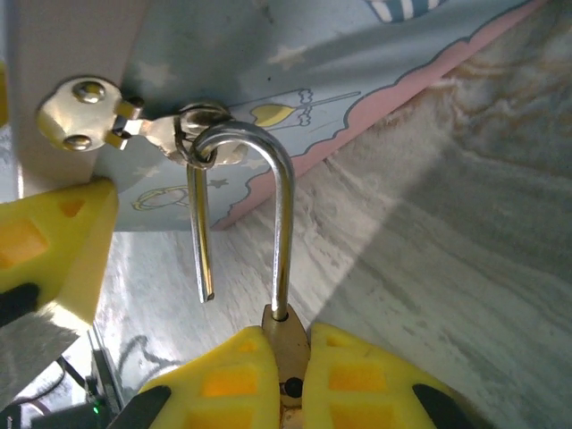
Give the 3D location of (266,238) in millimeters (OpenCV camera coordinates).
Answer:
(-8, 9, 131)

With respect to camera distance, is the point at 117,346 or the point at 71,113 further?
the point at 117,346

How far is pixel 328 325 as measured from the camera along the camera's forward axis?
0.310 ft

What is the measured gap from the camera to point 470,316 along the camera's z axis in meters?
0.07

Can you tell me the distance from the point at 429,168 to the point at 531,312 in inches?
1.35

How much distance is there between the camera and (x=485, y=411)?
0.222 feet

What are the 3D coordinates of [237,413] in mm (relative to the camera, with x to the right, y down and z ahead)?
(-9, 34, 59)

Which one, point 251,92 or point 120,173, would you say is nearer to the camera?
point 251,92

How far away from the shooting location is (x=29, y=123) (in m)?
0.06

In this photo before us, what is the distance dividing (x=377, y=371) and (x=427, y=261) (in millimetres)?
26

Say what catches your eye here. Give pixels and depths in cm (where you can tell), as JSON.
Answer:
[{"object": "padlock", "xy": [285, 328], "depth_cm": 9.0}, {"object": "silver shackle", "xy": [283, 223]}]

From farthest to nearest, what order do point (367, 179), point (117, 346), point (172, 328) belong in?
point (117, 346)
point (172, 328)
point (367, 179)

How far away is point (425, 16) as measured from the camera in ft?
0.20

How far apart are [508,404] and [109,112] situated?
93 millimetres

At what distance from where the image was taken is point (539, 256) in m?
0.06

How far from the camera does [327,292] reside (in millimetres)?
104

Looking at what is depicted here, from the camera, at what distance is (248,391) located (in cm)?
7.3

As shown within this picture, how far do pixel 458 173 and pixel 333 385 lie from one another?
51 millimetres
